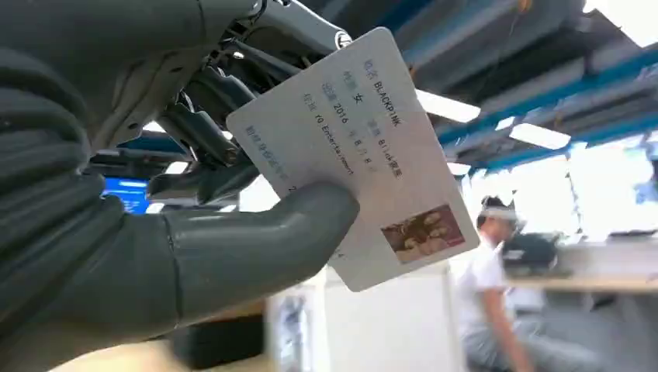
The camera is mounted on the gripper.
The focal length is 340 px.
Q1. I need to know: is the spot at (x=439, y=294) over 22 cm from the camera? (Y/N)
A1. Y

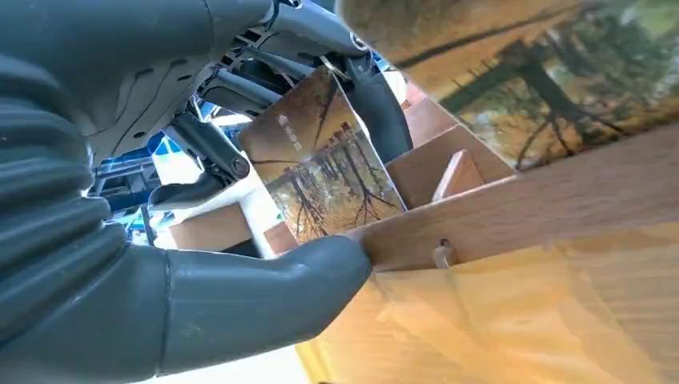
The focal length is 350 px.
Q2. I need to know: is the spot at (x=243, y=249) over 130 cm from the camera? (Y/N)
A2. N

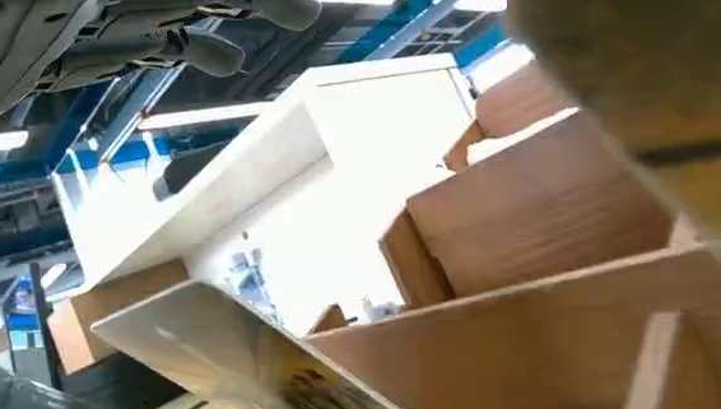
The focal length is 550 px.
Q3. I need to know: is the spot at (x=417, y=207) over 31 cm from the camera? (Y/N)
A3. N

